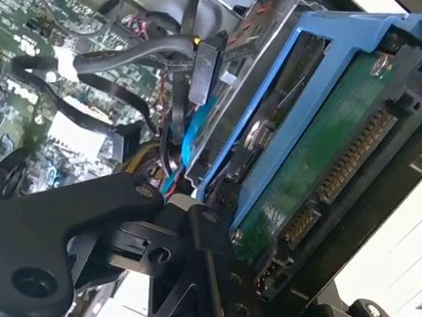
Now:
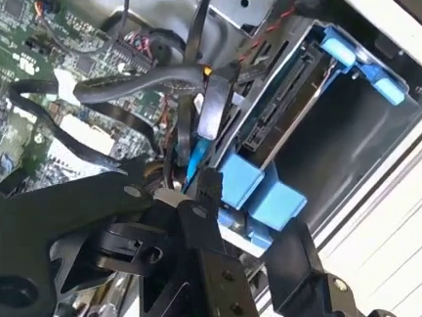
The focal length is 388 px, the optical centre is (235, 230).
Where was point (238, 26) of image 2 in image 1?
[231, 8]
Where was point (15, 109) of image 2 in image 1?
[16, 90]
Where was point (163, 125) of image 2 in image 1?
[159, 107]
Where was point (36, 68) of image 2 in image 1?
[37, 50]
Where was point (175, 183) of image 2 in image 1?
[171, 164]
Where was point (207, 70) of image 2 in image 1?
[196, 40]
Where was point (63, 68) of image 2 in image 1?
[63, 48]
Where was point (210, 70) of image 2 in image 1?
[199, 40]
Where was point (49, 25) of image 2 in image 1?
[49, 8]
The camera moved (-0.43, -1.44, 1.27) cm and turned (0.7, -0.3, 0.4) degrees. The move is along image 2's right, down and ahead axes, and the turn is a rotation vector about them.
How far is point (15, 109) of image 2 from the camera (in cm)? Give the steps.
Match in image 1: (16, 90)
Lens distortion: small
Corrected for the turn = (16, 90) rotated by (-0.7, 0.3, -0.4) degrees = (19, 97)
Disparity in y = 97 - 109 = -12 px
Pixels from centre = 97 - 230 = -133 px
Depth = (focal length * move down - pixels from centre * move ahead) / disparity = (388 * (-1.44) - (-133) * 1.27) / (-12) = (-558.72 - (-168.91)) / (-12) = -389.81 / (-12) = 32.5 cm
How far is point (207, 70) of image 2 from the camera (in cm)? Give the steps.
Match in image 1: (196, 40)
Lens distortion: small
Corrected for the turn = (196, 40) rotated by (-0.7, 0.3, -0.4) degrees = (197, 46)
Disparity in y = 46 - 70 = -24 px
Pixels from centre = 46 - 230 = -184 px
Depth = (focal length * move down - pixels from centre * move ahead) / disparity = (388 * (-1.44) - (-184) * 1.27) / (-24) = (-558.72 - (-233.68)) / (-24) = -325.04 / (-24) = 13.5 cm
